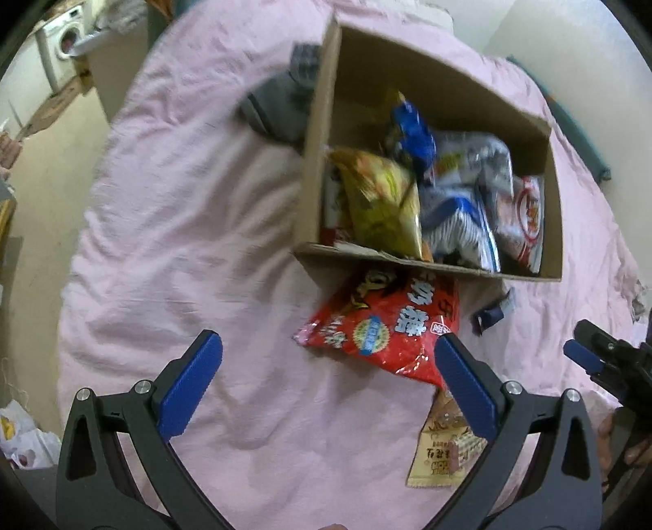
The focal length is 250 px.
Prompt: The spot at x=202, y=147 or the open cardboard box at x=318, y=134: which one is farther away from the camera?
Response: the spot at x=202, y=147

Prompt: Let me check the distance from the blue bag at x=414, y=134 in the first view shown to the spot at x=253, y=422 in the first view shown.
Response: approximately 256 mm

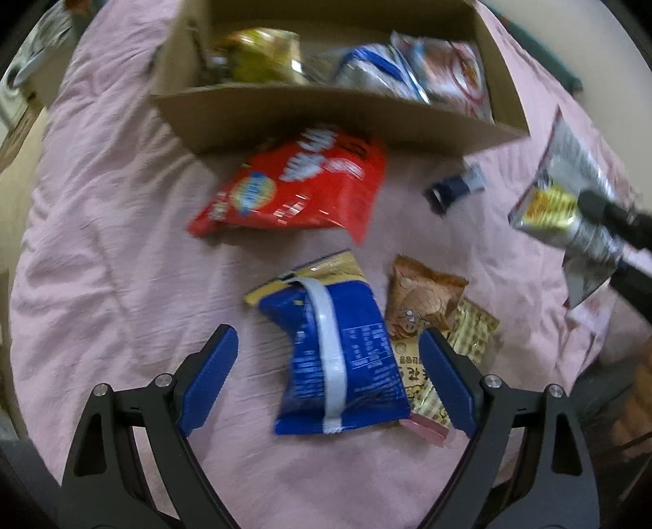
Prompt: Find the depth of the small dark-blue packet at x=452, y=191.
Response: approximately 195 mm

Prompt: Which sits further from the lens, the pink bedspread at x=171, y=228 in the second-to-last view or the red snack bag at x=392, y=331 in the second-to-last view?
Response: the pink bedspread

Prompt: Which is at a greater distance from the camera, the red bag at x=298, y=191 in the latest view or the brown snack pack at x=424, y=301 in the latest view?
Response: the brown snack pack

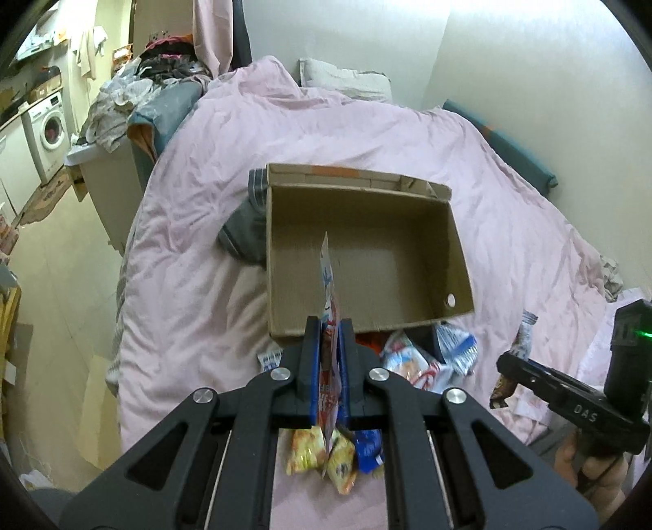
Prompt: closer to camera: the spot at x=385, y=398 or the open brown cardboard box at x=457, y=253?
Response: the spot at x=385, y=398

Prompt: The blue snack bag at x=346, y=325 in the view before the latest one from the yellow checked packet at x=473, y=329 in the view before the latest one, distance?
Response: approximately 97 mm

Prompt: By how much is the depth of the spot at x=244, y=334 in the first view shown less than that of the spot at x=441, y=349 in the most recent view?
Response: 125 mm

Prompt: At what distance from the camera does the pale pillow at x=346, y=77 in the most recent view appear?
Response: approximately 1282 mm

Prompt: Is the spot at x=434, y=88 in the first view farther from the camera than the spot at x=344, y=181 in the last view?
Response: no

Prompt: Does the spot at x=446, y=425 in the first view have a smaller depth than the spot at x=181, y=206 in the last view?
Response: yes

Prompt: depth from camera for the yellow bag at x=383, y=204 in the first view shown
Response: approximately 156 mm

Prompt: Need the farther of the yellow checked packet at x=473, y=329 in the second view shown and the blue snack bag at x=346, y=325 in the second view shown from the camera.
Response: the yellow checked packet

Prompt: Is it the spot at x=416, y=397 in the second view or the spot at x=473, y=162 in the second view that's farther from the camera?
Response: the spot at x=473, y=162 in the second view

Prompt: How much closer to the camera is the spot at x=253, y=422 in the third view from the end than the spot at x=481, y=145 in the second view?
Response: 38 mm

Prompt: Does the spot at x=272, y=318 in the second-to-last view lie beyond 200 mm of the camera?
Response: no

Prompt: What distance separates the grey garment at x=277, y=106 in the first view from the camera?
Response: approximately 236 mm

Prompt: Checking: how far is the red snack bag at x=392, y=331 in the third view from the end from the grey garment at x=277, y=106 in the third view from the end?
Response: approximately 251 mm

